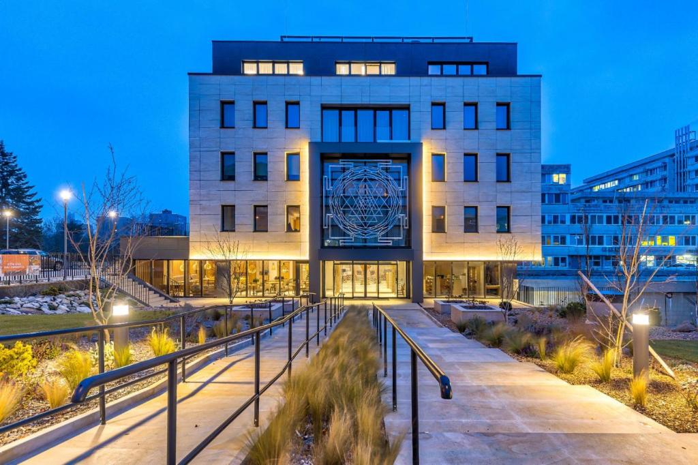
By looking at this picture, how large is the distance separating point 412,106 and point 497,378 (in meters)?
20.8

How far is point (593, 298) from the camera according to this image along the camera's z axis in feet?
65.1

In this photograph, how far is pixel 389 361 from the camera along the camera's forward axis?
8.09m

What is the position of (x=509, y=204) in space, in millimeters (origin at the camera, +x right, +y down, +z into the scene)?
(10649, -1831, 24625)

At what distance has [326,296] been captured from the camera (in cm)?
2469

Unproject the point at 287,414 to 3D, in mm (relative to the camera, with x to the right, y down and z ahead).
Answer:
(-655, 1959, 3988)

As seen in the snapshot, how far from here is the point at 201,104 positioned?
80.6 ft

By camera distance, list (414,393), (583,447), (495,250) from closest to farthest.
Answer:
1. (414,393)
2. (583,447)
3. (495,250)

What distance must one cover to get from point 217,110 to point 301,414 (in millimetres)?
24123

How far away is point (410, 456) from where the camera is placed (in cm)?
405

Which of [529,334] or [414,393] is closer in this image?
[414,393]

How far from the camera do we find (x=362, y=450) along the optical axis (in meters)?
3.29

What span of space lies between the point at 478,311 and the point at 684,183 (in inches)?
3545

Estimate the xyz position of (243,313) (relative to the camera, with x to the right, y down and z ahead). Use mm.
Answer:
(-4321, 3321, 15133)

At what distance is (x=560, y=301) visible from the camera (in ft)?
76.0

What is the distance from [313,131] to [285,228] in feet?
21.7

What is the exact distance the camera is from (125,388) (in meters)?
5.90

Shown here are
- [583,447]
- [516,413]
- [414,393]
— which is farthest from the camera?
[516,413]

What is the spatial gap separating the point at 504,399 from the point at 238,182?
21.9m

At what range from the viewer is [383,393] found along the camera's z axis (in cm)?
555

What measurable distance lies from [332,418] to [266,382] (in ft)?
8.56

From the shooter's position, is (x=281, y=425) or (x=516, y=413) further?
(x=516, y=413)

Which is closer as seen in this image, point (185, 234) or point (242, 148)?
point (242, 148)
